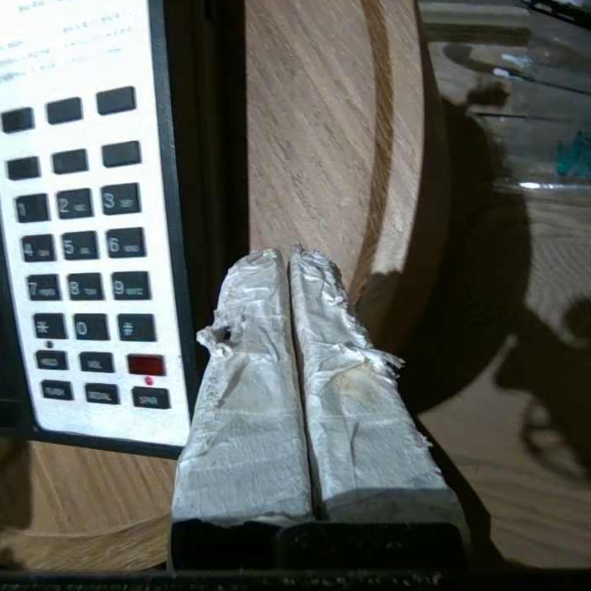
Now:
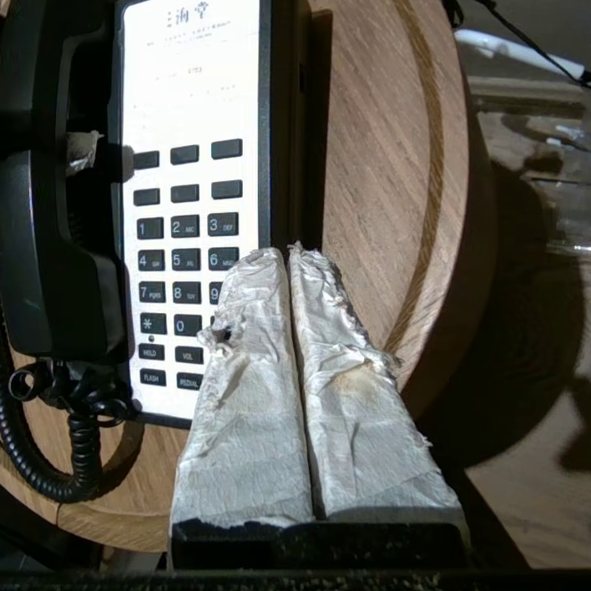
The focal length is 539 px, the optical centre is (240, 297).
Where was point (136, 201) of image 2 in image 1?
[11, 174]
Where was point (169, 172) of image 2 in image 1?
[47, 134]
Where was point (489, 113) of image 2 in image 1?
[432, 43]
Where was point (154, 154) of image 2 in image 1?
[27, 112]
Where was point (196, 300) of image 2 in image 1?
[98, 295]
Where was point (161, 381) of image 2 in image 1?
[67, 395]
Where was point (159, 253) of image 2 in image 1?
[47, 239]
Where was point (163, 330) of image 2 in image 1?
[62, 333]
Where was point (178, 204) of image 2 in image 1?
[62, 175]
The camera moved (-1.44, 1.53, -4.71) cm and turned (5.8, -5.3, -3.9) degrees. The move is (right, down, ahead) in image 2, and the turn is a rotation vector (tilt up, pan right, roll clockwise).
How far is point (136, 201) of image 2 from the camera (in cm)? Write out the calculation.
Match in image 1: (11, 174)
Lens distortion: small
Corrected for the turn = (11, 174) rotated by (-5.8, 5.3, 3.9) degrees = (78, 221)
Disparity in x = 78 - 136 = -58 px
Pixels from centre = 78 - 240 = -162 px
Depth = (focal length × move right - pixels from centre × move ahead) / disparity = (539 × (-1.44) - (-162) × (-4.71)) / (-58) = (-776.16 - 763.02) / (-58) = -1539.18 / (-58) = 26.5 cm
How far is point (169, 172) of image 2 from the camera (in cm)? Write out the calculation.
Match in image 1: (47, 134)
Lens distortion: small
Corrected for the turn = (47, 134) rotated by (-5.8, 5.3, 3.9) degrees = (115, 185)
Disparity in x = 115 - 169 = -54 px
Pixels from centre = 115 - 240 = -125 px
Depth = (focal length × move right - pixels from centre × move ahead) / disparity = (539 × (-1.44) - (-125) × (-4.71)) / (-54) = (-776.16 - 588.75) / (-54) = -1364.91 / (-54) = 25.3 cm
